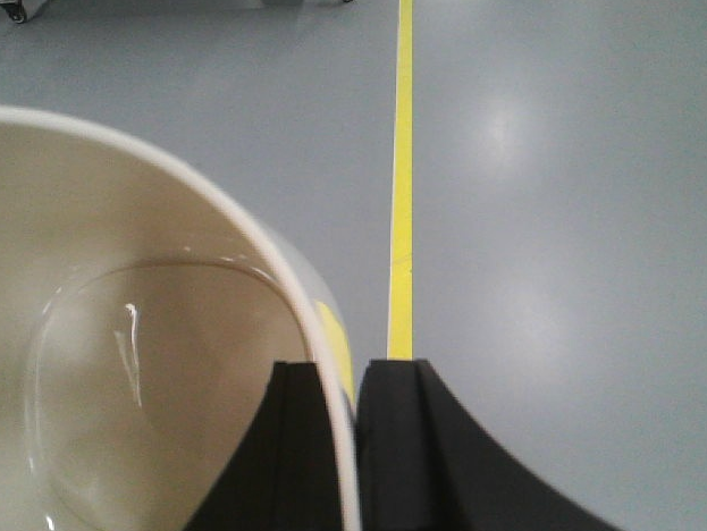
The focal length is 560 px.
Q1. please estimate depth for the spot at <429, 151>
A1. 167 cm

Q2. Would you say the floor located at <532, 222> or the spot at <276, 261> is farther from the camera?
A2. the floor located at <532, 222>

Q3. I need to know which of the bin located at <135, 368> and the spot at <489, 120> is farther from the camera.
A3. the spot at <489, 120>

